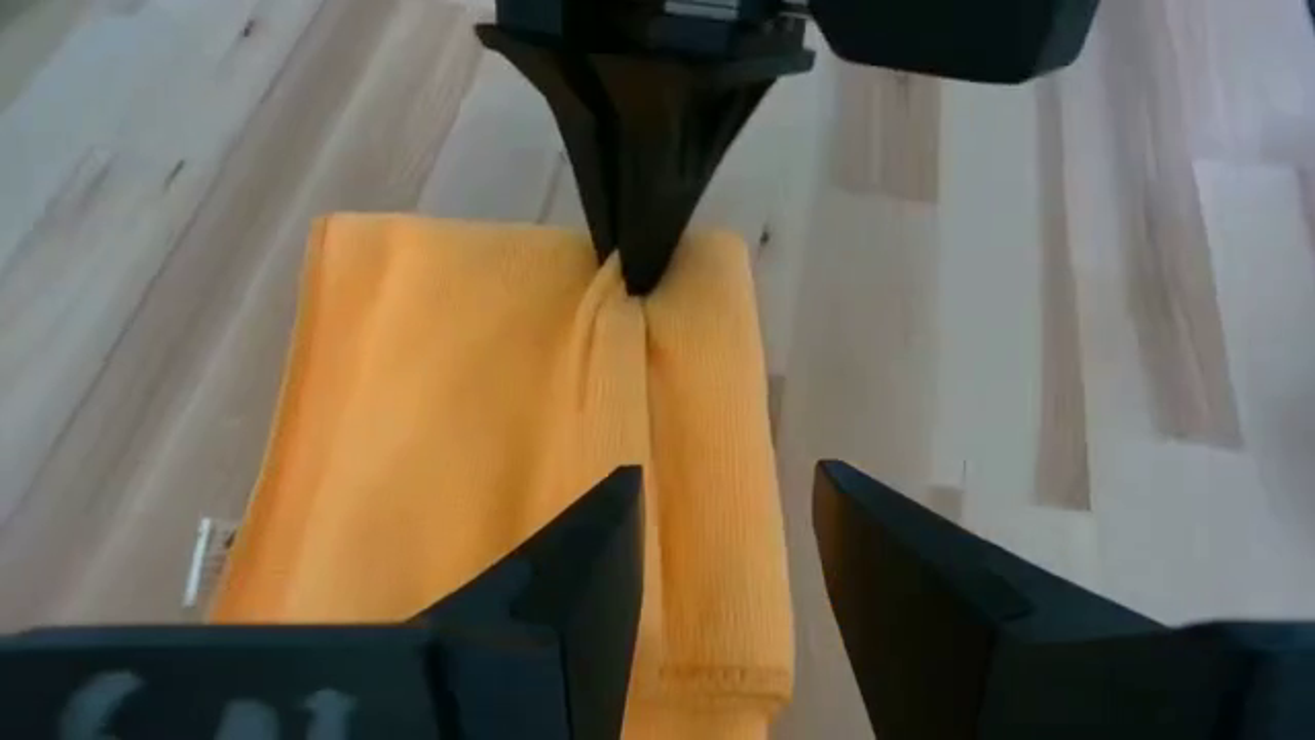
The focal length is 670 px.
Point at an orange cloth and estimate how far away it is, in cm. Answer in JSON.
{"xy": [490, 379], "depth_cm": 18.9}
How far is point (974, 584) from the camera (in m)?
0.065
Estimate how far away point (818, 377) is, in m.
0.200
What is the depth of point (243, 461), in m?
0.193
